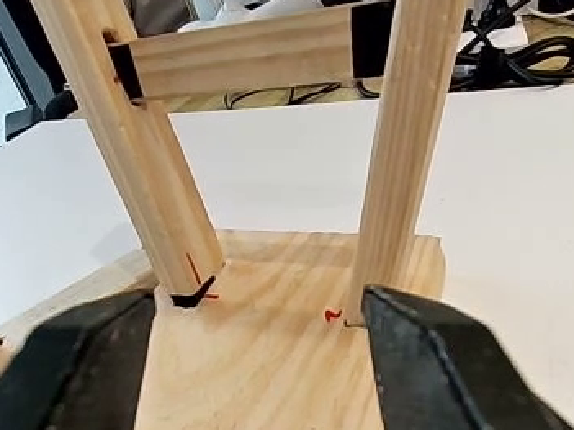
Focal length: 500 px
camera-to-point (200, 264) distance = 24.5 centimeters
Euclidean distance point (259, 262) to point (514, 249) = 13.4 centimeters
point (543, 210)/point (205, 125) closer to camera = Point (543, 210)
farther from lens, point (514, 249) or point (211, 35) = Point (514, 249)
